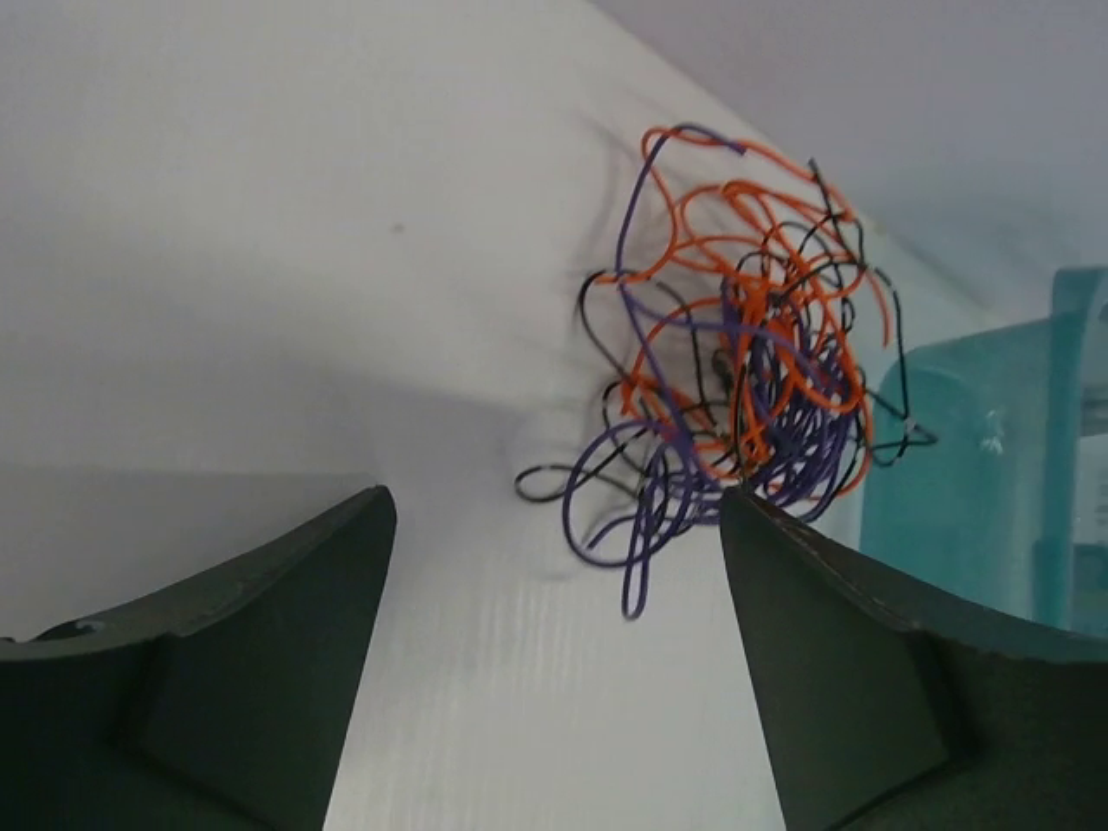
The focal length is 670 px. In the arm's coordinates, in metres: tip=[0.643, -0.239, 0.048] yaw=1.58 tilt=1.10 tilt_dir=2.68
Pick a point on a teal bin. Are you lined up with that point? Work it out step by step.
Teal bin: at (994, 511)
Where the gripper would land, going straight down: (459, 507)
Offset right in the picture ≈ 0.211 m
Offset up in the picture ≈ -0.009 m
Picture right, in the arm's axes = (cos(yaw), sin(yaw)) = (cos(1.58), sin(1.58)) = (-0.009, 1.000)
Picture up, in the arm's axes = (-sin(yaw), cos(yaw)) = (-1.000, -0.009)
Move = offset right * picture right + offset up * picture up = 0.211 * (-0.009, 1.000) + (-0.009) * (-1.000, -0.009) = (0.007, 0.211) m
Target = tip + move = (0.643, -0.239) + (0.007, 0.211) = (0.650, -0.028) m
Length of the move = sqrt(0.007^2 + 0.211^2) = 0.211 m
Lined up (within 0.02 m)? 0.211 >= 0.02, so no
